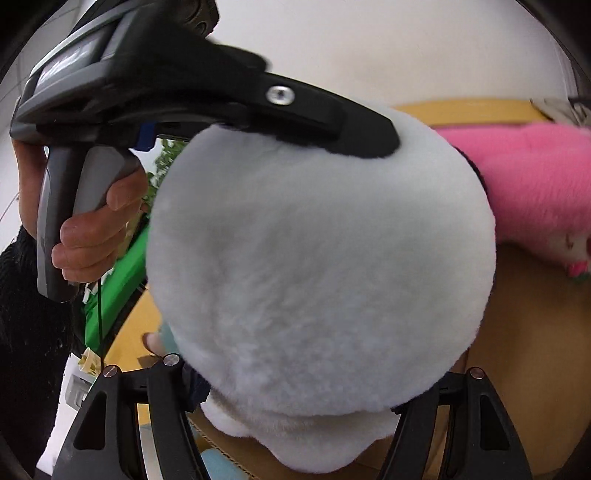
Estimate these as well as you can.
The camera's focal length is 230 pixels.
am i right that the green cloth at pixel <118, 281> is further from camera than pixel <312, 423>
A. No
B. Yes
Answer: B.
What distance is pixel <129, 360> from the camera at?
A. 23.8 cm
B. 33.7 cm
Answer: B.
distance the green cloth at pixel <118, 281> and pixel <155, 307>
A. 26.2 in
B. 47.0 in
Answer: A.
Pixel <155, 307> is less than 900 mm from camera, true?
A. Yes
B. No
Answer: A.
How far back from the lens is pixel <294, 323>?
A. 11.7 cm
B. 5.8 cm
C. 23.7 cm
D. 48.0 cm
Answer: B.
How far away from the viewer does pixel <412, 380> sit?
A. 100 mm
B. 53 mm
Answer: B.
